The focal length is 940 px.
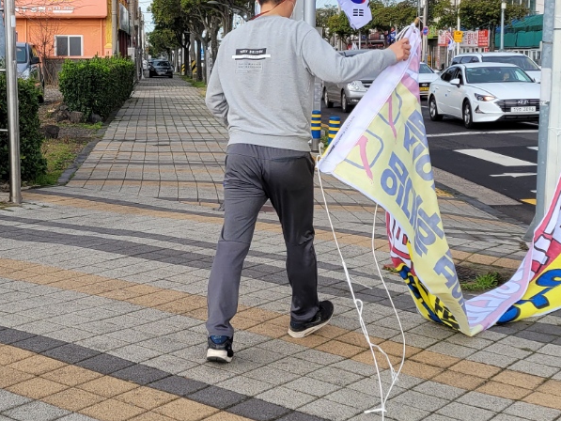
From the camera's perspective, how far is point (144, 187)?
38.4 ft

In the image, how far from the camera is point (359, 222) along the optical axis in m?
9.71

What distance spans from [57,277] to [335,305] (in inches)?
75.1

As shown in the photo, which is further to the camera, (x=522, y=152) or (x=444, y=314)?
(x=522, y=152)

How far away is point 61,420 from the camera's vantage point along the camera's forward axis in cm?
389

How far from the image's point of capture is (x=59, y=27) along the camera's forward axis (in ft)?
165

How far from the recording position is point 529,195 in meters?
12.3

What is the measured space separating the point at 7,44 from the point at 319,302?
5592 millimetres

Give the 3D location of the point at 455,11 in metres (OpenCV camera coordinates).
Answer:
(14.49, -16.61, 78.74)

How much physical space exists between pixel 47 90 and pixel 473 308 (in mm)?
26552

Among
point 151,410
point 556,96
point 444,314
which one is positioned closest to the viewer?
point 151,410

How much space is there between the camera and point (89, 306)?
5617 millimetres

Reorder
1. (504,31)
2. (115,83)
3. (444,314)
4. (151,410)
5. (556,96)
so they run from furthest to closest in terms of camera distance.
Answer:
(504,31) → (115,83) → (556,96) → (444,314) → (151,410)

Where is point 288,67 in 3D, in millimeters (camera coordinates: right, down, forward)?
(34, -693, 4516)

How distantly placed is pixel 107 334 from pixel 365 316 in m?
1.55

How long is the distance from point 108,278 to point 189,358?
180 cm

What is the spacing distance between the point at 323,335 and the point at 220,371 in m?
0.87

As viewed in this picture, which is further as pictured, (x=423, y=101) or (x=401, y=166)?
(x=423, y=101)

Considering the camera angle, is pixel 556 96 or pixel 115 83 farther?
pixel 115 83

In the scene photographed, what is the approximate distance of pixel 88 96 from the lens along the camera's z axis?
22827mm

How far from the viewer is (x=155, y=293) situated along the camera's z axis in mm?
5986

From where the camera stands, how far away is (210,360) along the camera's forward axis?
182 inches

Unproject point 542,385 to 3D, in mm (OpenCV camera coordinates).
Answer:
(1217, 813, 4558)
